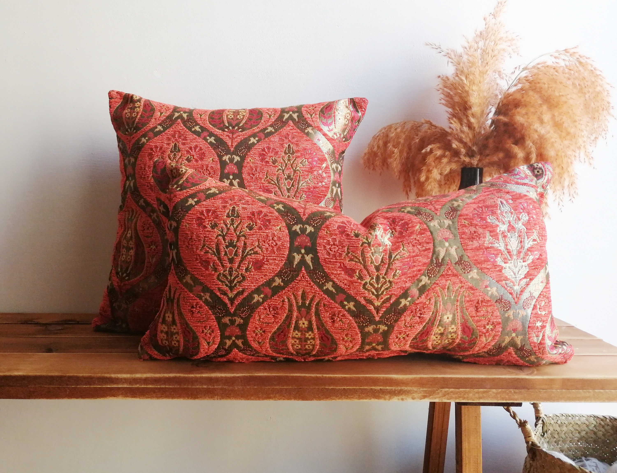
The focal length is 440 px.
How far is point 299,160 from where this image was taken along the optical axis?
2.88 ft

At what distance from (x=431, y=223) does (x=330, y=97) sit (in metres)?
0.59

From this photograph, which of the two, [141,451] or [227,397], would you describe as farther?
[141,451]

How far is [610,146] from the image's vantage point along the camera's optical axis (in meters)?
1.26

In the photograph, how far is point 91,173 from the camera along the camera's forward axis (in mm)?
1146

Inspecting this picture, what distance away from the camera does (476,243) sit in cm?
71

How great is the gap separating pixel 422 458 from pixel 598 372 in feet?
2.22

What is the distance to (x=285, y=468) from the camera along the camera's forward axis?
1.24 metres

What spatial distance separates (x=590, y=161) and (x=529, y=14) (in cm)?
43

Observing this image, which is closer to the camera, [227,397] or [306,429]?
[227,397]

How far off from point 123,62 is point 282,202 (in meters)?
0.70

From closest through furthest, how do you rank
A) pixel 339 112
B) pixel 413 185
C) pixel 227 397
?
pixel 227 397
pixel 339 112
pixel 413 185

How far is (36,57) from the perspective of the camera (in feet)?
3.65

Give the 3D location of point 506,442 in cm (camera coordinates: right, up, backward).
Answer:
(58, -60, -129)

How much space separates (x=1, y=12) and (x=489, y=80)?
121 cm

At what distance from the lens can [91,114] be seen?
1.14m

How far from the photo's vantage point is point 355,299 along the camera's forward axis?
685mm

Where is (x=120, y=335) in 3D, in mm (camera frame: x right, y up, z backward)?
(-397, -208, -933)

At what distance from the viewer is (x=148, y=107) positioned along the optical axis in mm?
904

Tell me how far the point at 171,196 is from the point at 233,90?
0.54 meters

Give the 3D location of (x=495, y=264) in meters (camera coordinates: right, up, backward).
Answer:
(0.30, -0.04, -0.70)

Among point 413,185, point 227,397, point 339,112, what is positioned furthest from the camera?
point 413,185
